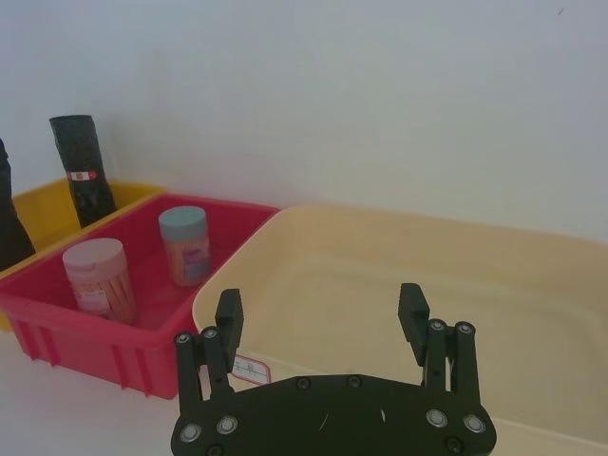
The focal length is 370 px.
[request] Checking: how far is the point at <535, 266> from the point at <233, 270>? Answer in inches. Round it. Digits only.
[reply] 12
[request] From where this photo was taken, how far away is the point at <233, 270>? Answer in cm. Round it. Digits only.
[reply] 33
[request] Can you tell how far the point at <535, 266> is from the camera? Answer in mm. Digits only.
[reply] 389
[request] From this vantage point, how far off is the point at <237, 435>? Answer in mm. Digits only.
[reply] 103
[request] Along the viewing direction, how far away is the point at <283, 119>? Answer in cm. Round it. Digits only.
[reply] 43
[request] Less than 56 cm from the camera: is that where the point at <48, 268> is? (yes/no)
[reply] Yes.
